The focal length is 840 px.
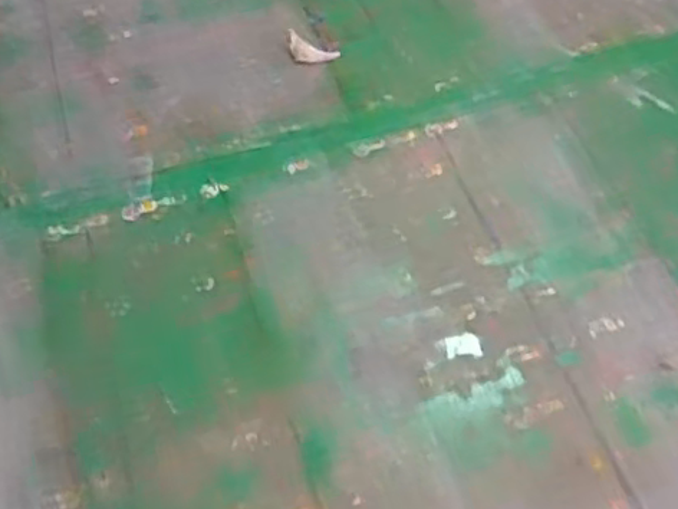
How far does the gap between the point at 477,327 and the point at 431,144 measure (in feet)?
0.686

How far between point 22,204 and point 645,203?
58.3 cm

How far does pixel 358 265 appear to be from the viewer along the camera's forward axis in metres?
0.747

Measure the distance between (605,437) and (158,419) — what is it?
345mm

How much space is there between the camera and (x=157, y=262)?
752 millimetres

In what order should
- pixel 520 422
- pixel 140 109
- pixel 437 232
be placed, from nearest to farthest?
pixel 520 422
pixel 437 232
pixel 140 109

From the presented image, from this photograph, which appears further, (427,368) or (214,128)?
(214,128)

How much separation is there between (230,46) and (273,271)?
1.017 feet

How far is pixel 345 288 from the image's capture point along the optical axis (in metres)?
0.730

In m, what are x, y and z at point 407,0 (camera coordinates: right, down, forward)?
(0.077, -0.294, 0.969)

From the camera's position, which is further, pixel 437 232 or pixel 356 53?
pixel 356 53

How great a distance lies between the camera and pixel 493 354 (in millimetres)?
702

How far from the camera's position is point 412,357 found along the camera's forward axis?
0.695 meters

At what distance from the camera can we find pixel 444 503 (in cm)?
62.7

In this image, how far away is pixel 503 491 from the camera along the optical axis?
635mm

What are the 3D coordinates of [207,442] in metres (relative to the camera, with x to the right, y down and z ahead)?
(-0.103, 0.145, 0.656)

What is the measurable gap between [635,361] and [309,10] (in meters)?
0.523

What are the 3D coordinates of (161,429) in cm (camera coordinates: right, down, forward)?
(-14.1, 13.6, 66.2)

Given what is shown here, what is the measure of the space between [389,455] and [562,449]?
13.0cm

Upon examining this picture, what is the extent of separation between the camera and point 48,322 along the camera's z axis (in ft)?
2.352

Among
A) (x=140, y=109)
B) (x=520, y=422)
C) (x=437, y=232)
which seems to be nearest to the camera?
(x=520, y=422)

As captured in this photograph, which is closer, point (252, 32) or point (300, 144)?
point (300, 144)

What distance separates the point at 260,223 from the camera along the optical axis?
0.774m
